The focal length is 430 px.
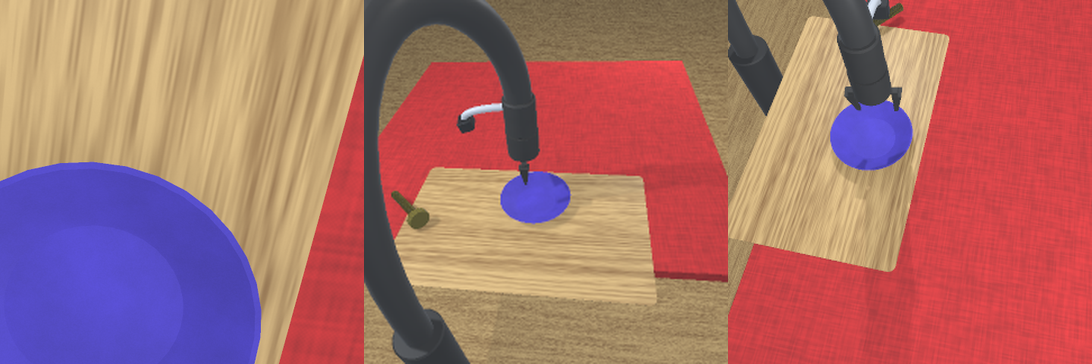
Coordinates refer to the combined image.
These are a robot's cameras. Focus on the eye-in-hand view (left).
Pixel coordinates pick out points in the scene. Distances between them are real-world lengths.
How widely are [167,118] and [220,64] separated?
35mm

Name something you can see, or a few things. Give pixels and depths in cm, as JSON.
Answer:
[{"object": "plate", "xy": [86, 275], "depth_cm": 21.8}]

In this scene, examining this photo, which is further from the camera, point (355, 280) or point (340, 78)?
point (355, 280)

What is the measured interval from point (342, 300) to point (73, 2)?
0.204 metres

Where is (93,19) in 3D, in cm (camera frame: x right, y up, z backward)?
(-4.0, 7.4, -19.4)

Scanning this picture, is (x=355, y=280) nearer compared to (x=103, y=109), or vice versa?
(x=103, y=109)

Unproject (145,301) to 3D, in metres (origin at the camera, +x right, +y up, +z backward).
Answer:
(-0.019, -0.062, -0.225)

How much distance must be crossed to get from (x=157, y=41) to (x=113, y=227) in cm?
9.1

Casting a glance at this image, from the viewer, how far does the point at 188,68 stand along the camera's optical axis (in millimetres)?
202

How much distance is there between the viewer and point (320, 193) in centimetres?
22.3

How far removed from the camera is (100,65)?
0.199 meters

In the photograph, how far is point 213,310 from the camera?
0.724 feet

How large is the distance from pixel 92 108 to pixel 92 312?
10.5cm

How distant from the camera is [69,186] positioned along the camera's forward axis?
193 millimetres

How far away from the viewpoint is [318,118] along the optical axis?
213 millimetres

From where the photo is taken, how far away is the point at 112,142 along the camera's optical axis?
0.208 metres

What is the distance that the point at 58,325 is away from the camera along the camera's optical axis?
0.224 m
